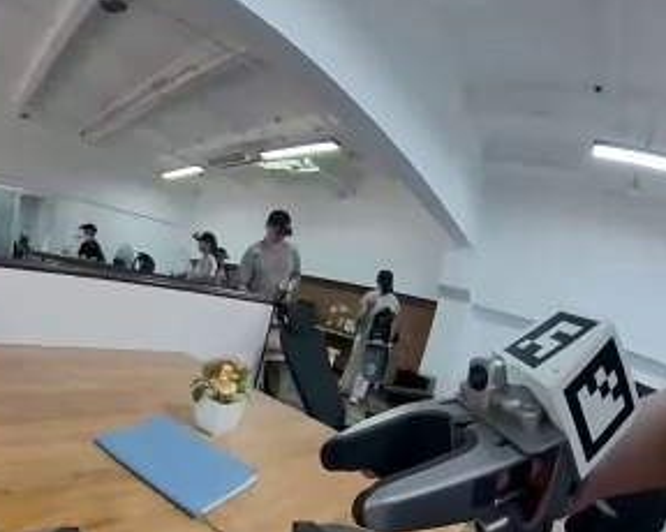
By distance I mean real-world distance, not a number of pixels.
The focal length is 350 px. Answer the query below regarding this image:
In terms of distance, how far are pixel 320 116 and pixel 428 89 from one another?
6.443 feet

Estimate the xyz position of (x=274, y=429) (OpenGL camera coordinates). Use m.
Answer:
(-0.110, -0.347, -0.697)

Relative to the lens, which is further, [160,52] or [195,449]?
[160,52]

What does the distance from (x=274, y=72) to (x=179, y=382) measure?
397.6 cm

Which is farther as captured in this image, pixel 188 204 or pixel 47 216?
pixel 188 204

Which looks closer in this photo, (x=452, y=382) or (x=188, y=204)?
(x=452, y=382)

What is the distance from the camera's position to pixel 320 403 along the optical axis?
151.4 centimetres

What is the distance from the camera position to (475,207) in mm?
4483

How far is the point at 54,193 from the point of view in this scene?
4.671 meters

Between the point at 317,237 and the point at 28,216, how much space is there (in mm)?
4798

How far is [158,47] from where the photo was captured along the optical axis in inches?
137.86

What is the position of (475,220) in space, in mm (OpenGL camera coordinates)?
(1726, 570, -4558)

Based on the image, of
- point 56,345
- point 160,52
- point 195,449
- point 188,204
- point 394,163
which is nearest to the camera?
point 195,449

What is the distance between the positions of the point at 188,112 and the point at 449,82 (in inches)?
136.34

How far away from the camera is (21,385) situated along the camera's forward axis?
45.8 centimetres

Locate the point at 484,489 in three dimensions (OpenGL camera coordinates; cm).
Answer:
(9.6, -11.8, -18.3)

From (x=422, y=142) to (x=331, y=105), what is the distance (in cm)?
106.5

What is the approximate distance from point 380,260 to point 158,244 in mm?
3733

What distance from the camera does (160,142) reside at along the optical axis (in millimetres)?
5780

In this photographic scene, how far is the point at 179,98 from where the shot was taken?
4.472 meters

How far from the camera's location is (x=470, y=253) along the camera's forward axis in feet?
15.383

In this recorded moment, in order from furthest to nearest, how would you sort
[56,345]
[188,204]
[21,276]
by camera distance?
[188,204]
[56,345]
[21,276]

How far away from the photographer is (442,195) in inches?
135.00
